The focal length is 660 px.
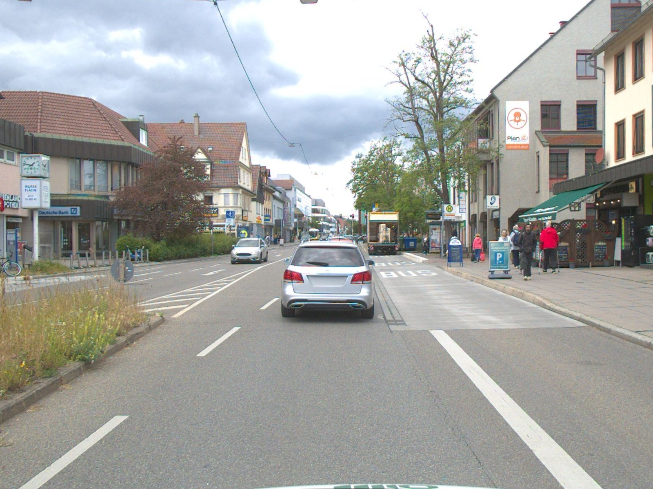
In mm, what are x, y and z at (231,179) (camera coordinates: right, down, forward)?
(-11411, -7497, 79491)

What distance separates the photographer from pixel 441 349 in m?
9.23

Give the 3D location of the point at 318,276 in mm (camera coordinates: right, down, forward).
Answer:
(-133, 559, 11881)

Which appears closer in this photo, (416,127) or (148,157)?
(416,127)

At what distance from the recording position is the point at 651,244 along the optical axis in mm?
23575

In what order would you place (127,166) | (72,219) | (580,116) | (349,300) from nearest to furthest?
(349,300) < (580,116) < (72,219) < (127,166)

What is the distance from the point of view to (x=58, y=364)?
7091 millimetres

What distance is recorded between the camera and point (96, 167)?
49140 mm

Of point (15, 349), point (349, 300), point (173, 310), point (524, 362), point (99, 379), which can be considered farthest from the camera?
point (173, 310)

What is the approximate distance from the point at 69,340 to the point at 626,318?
8821 millimetres

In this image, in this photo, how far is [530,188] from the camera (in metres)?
42.3

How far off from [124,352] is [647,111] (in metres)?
24.9

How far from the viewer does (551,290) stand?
16033 mm

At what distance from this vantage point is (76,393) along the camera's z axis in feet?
22.0

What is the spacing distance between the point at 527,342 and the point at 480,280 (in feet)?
39.6

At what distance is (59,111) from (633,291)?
4468 centimetres

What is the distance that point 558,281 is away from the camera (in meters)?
18.9

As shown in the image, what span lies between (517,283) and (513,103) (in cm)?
2632

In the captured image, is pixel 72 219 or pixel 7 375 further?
pixel 72 219

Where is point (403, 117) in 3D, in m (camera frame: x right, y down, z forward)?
(5.15, -8.12, 43.83)

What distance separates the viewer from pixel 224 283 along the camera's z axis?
22.7m

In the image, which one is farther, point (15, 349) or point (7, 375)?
point (15, 349)

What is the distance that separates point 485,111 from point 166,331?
40513 millimetres
